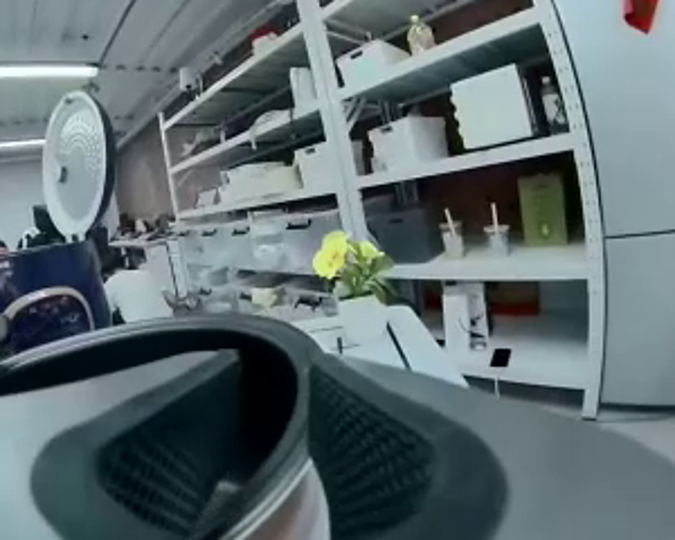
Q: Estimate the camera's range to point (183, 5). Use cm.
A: 212.2 cm
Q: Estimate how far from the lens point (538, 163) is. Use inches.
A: 59.7 in
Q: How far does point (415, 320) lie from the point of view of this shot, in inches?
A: 20.7 in
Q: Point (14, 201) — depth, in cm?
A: 416.8 cm
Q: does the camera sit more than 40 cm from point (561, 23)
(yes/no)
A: yes
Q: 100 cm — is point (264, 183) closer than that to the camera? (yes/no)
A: no
